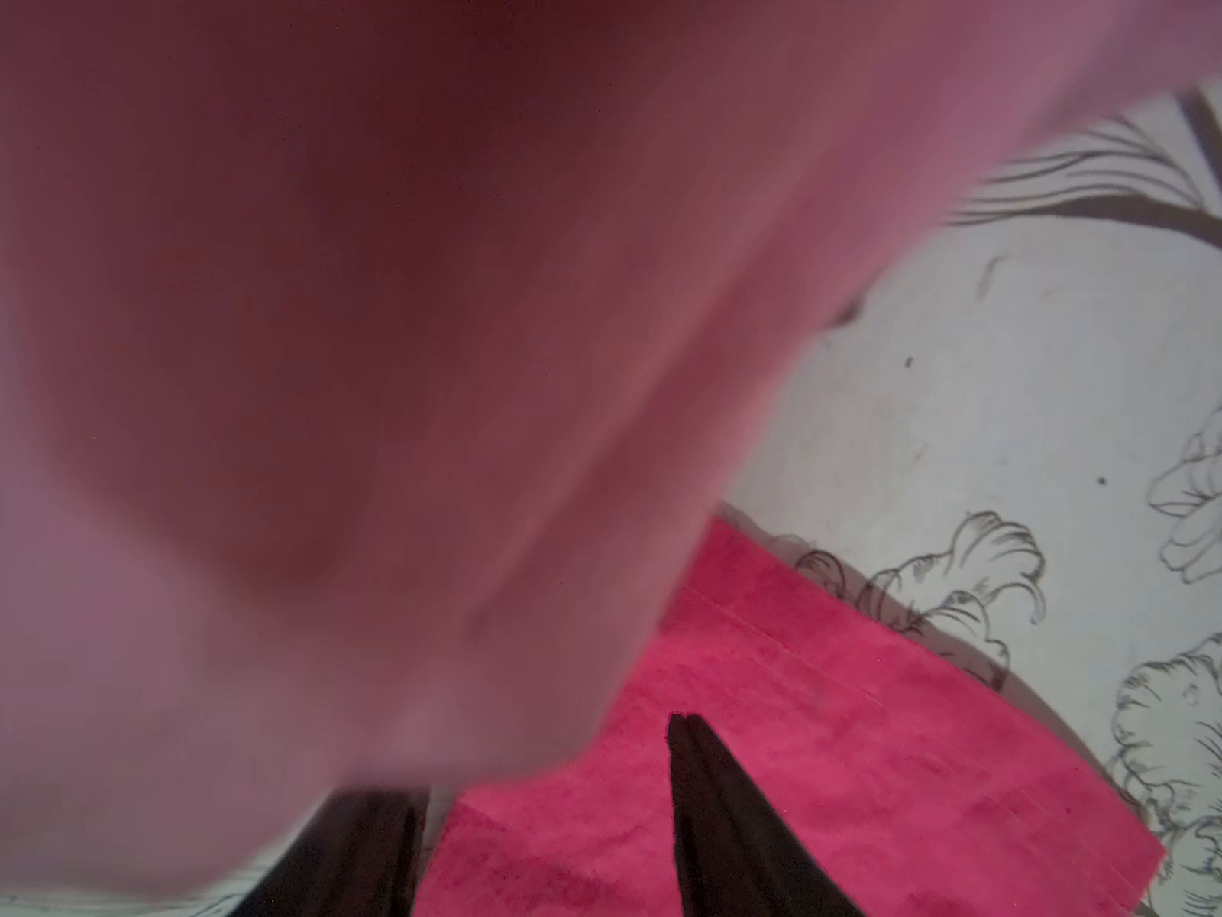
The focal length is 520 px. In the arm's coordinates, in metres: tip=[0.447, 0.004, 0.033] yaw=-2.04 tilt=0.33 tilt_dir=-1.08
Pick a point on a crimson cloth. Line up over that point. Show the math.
Crimson cloth: pixel (934, 797)
Going straight down, the gripper lands at: (541, 683)
Offset right in the image: about 0.102 m
Offset up in the image: about -0.041 m
Image right, in the arm's axes = (cos(yaw), sin(yaw)) = (cos(-2.04), sin(-2.04)) = (-0.452, -0.892)
Image up, in the arm's axes = (-sin(yaw), cos(yaw)) = (0.892, -0.452)
Move = offset right * image right + offset up * image up = 0.102 * (-0.452, -0.892) + (-0.041) * (0.892, -0.452) = (-0.083, -0.072) m
Target = tip + move = (0.447, 0.004) + (-0.083, -0.072) = (0.364, -0.068) m
Length of the move = sqrt((-0.083)^2 + (-0.072)^2) = 0.110 m
Lined up already (within 0.02 m)? 0.110 >= 0.02, so no
